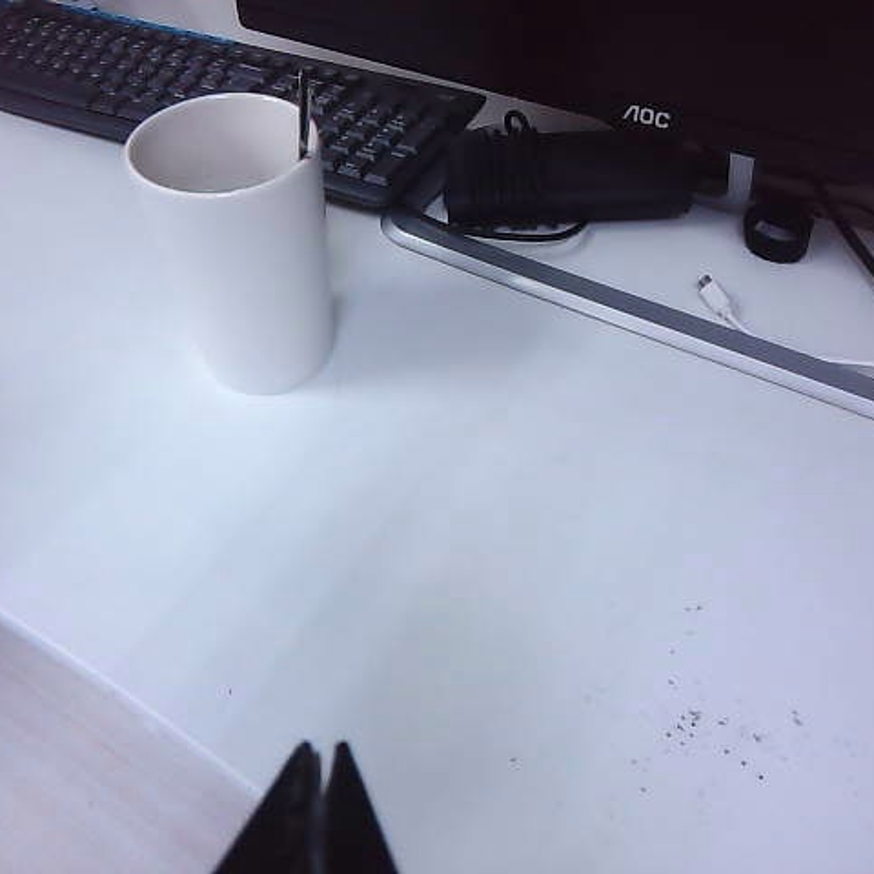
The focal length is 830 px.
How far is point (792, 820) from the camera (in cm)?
28.7
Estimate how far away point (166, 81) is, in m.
0.60
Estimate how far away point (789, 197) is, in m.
0.49
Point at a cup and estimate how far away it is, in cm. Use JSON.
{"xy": [232, 201], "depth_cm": 33.8}
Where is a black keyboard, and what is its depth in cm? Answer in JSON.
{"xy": [86, 71], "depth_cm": 61.3}
